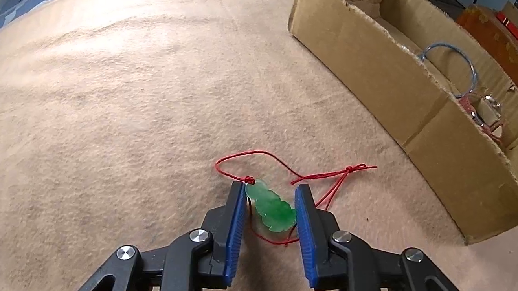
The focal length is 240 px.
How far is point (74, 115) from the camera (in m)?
0.133
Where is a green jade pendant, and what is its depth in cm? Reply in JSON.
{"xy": [278, 213], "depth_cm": 11.7}
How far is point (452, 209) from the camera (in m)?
0.128
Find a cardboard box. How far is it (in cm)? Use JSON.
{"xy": [365, 23], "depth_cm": 13.5}
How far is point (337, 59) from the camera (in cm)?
17.7
